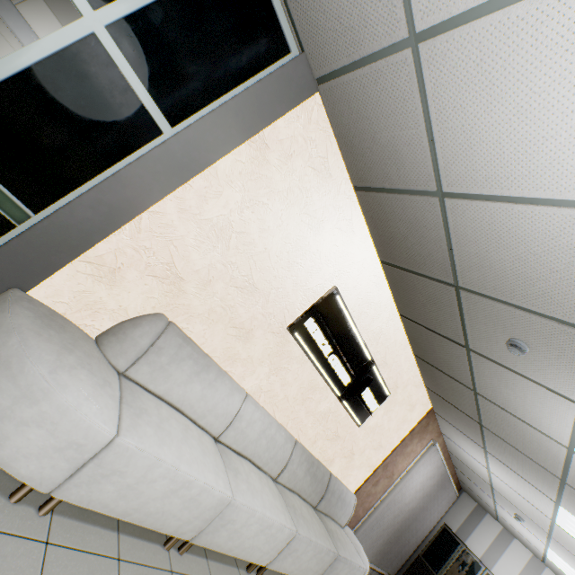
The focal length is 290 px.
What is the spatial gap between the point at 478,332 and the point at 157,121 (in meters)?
3.44

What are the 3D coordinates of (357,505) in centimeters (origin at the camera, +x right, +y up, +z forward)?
(133, -417, 550)

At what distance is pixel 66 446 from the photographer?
1.54 metres

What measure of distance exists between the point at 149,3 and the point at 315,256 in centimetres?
226

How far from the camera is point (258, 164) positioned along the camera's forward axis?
2.45 metres

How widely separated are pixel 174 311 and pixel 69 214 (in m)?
1.03

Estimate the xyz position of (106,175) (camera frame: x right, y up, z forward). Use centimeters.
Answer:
(-126, 78, 200)

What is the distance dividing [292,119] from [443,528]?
34.0ft

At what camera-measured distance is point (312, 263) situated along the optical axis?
121 inches

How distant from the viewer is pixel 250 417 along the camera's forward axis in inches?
120

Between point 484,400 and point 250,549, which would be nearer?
point 250,549

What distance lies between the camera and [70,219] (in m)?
1.92

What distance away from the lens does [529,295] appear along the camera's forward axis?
216 centimetres

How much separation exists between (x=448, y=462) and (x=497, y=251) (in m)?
7.38

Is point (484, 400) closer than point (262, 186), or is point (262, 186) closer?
point (262, 186)

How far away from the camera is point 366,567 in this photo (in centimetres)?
438

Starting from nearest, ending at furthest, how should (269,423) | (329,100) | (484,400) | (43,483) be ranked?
(43,483), (329,100), (269,423), (484,400)

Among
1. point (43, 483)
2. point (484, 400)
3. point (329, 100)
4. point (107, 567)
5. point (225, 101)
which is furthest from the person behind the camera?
point (484, 400)

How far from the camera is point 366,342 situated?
13.1 feet

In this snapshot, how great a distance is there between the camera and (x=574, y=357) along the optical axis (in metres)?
2.22

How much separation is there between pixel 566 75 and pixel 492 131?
38 cm

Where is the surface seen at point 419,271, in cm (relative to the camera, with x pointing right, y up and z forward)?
(140, 17, 305)

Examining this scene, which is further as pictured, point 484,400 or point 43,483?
point 484,400
